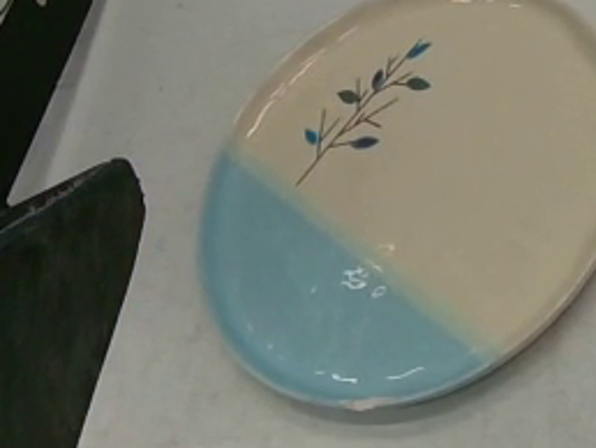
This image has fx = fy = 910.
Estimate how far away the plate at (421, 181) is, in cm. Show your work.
True size: about 20.5 cm
Opposite edges: (244, 364), (586, 23)
Size in pixels = sqrt((586 - 244)^2 + (364 - 23)^2) = 483 px
Depth = focal length * true size / size in pixels = 910 * 20.5 / 483 = 38.6 cm
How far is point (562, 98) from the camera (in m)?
0.384
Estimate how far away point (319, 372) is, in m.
0.360
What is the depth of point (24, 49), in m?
0.519
